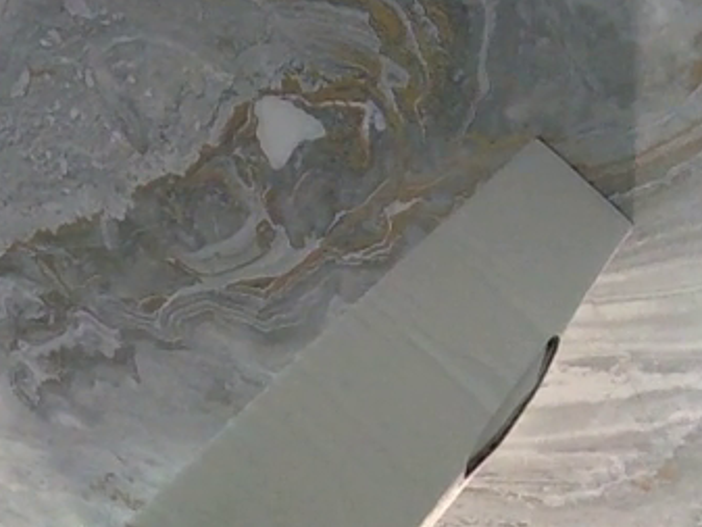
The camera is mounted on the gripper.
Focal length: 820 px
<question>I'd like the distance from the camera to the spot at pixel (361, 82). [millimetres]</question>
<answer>200 mm</answer>
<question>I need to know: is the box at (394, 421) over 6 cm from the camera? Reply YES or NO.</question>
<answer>YES</answer>
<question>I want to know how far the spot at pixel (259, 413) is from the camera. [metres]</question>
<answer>0.110 m</answer>
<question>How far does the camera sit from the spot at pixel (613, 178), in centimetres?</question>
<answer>18.0 cm</answer>
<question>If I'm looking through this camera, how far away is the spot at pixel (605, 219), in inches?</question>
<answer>6.9 in</answer>
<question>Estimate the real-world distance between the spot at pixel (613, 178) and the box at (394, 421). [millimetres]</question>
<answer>88 mm</answer>
